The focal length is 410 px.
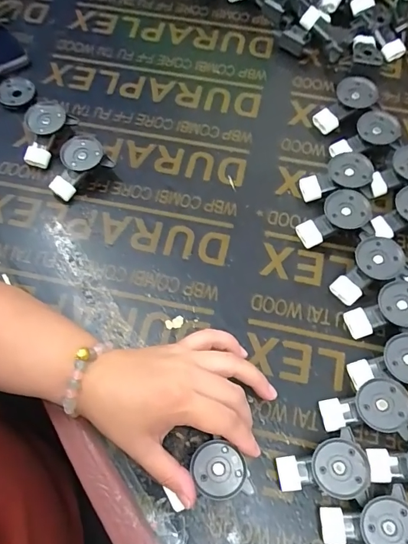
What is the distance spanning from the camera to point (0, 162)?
18.03 inches

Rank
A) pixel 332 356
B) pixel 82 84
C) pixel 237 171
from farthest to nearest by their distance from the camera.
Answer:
pixel 82 84 → pixel 237 171 → pixel 332 356

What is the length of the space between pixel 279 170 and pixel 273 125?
0.060m

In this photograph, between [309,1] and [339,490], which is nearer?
[339,490]

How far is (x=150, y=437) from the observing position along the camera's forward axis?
28.9 centimetres

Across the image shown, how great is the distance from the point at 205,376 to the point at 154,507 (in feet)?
0.392

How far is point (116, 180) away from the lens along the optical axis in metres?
0.452

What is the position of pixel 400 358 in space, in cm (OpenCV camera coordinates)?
(16.5, 7.5, 35.2)

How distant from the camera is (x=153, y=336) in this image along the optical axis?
37.8 centimetres

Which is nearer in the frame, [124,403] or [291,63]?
[124,403]

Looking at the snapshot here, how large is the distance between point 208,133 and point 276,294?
0.208m

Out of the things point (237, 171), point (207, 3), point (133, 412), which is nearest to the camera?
point (133, 412)

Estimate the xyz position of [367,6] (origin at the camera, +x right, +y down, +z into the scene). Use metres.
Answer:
(0.196, -0.317, 0.555)

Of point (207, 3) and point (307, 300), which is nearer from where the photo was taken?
point (307, 300)

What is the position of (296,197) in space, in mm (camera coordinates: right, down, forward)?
(97, -76, 458)

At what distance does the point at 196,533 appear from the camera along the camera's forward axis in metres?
0.304

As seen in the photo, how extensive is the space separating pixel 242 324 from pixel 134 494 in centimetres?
17.6

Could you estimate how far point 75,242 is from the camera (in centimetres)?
41.9

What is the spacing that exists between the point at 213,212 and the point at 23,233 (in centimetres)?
19.8

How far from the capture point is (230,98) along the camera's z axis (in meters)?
0.516

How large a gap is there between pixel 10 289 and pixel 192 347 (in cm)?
17.5

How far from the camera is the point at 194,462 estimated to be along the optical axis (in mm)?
303

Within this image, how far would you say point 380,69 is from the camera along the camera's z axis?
0.519 meters
